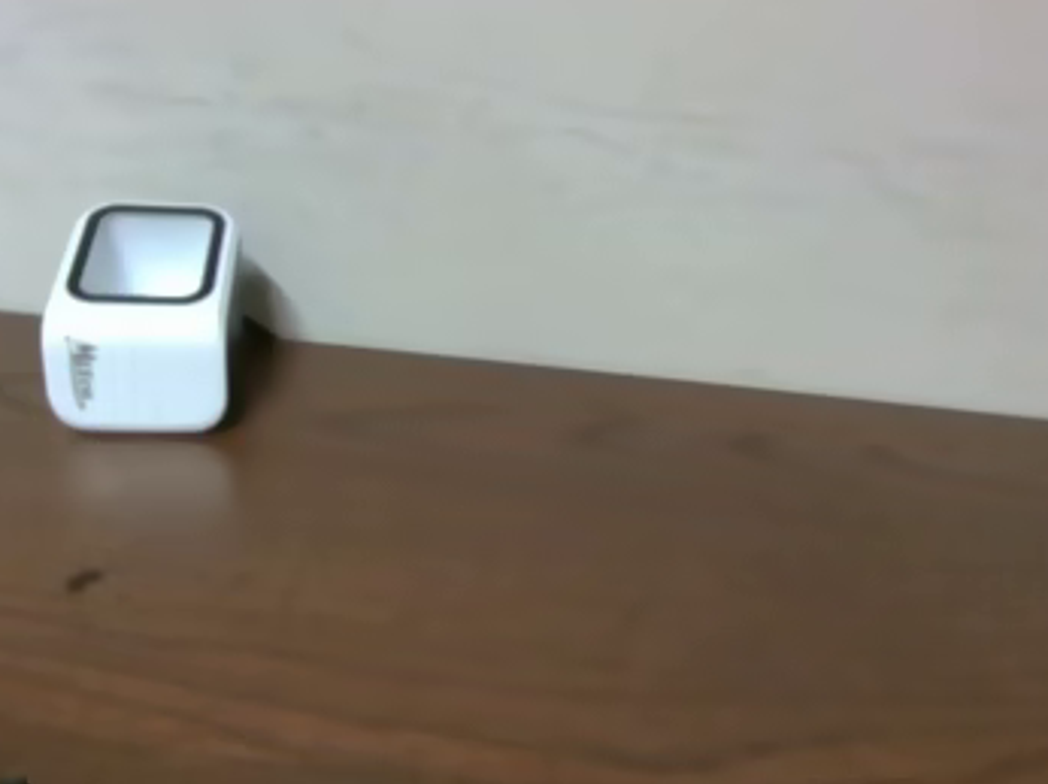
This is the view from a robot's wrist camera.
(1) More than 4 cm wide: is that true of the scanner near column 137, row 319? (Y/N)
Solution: Y.
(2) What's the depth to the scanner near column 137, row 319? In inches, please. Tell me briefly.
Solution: The distance from the camera to the scanner near column 137, row 319 is 19 in.
